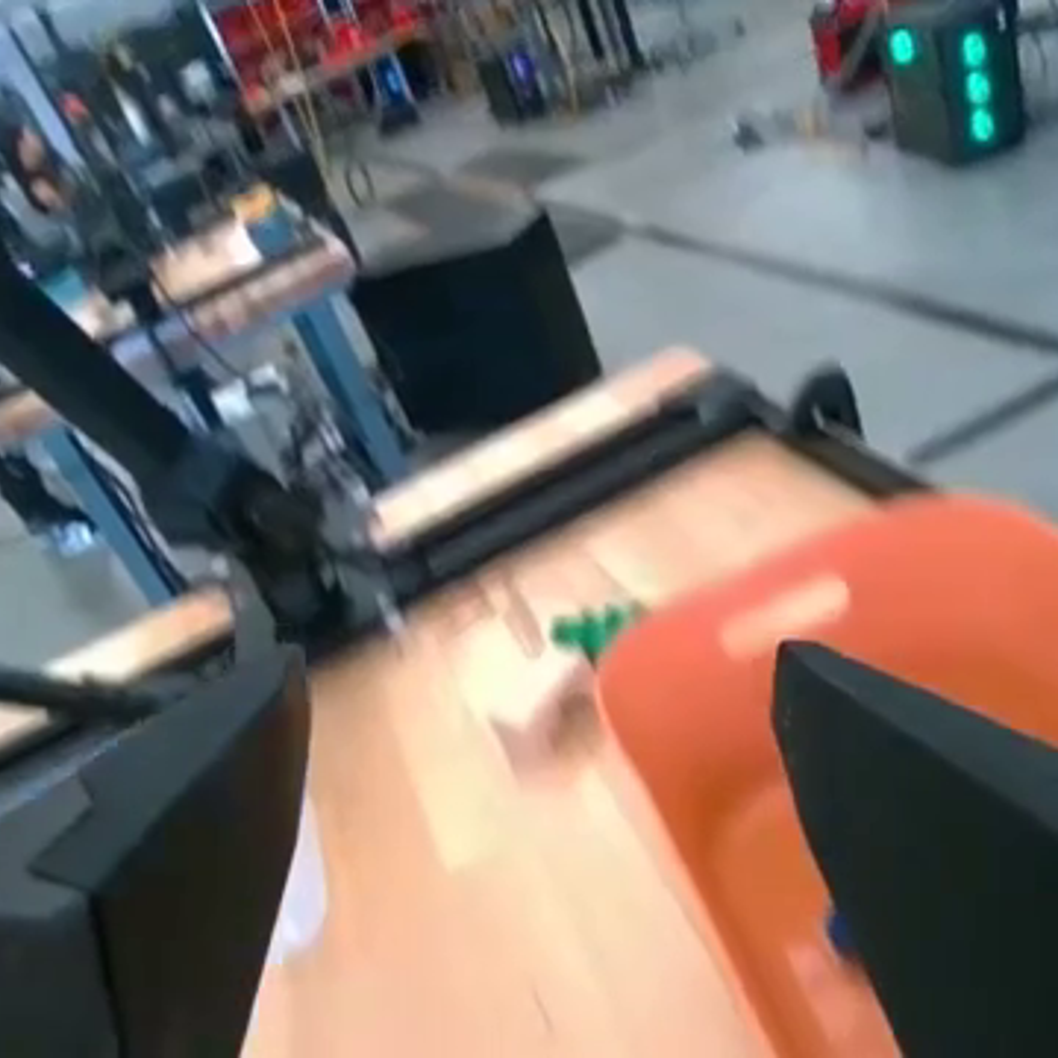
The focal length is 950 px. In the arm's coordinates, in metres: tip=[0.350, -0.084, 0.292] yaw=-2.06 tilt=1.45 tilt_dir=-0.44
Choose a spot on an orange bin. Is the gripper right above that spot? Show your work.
Orange bin: pixel (944, 589)
Spot straight below the gripper: below the image
Error right in the image ≈ 0.121 m
Error up in the image ≈ 0.242 m
Image right, in the arm's axes = (cos(yaw), sin(yaw)) = (cos(-2.06), sin(-2.06)) = (-0.470, -0.883)
Image up, in the arm's axes = (-sin(yaw), cos(yaw)) = (0.883, -0.470)
Move = error right × image right + error up × image up = 0.121 × (-0.470, -0.883) + 0.242 × (0.883, -0.470) = (0.157, -0.221) m
New position = tip + move = (0.350, -0.084) + (0.157, -0.221) = (0.507, -0.305) m
Distance to move = √(0.157² + (-0.221)²) = 0.271 m
Lined up (within 0.02 m)? 0.271 ≥ 0.02, so no
